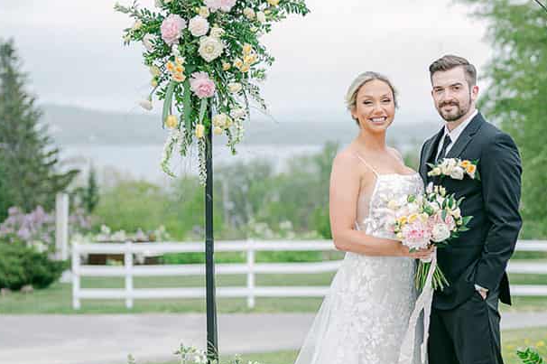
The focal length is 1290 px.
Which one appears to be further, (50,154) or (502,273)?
(50,154)

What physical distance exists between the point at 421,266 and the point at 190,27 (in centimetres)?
168

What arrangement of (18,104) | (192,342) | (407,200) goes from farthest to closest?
(18,104) > (192,342) > (407,200)

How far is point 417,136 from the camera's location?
1728 inches

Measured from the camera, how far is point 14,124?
49.0m

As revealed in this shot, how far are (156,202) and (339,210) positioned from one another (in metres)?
39.2

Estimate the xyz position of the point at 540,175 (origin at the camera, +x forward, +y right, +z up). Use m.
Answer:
(23.90, 5.01, 0.13)

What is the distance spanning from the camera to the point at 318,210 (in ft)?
125

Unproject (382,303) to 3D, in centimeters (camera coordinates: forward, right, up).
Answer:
(631, 53, -60)

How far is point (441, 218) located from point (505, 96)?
1936 cm

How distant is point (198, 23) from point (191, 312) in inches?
568

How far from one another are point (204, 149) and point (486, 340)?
5.91ft

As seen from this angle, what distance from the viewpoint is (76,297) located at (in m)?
21.6

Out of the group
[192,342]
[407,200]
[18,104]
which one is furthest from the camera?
[18,104]

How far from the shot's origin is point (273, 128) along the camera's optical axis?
6.81 metres

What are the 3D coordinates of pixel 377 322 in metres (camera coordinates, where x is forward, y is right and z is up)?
(6.30, 0.51, -0.69)

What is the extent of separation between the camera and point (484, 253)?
6.02 m

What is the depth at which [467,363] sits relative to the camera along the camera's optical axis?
610 cm

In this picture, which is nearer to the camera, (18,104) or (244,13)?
(244,13)

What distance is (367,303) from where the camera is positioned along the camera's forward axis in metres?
6.31

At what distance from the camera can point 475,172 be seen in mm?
6096

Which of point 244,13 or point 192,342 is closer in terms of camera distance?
point 244,13

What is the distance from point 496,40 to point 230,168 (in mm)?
31006
